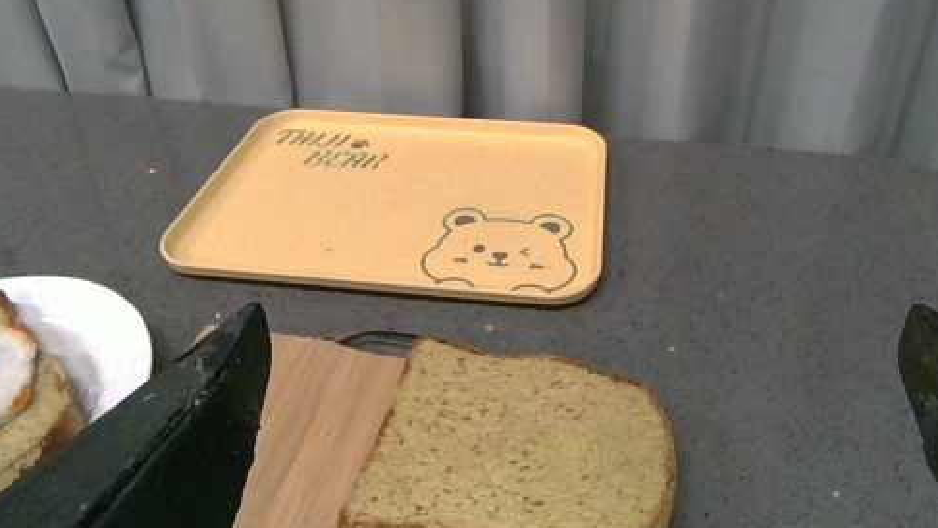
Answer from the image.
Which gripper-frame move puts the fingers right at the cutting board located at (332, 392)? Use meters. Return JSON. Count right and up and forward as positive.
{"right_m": -0.101, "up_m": -0.244, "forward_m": 0.212}
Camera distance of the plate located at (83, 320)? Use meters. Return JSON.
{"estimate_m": 0.453}
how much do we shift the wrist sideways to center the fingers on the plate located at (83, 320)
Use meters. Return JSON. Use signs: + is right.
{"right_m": -0.260}
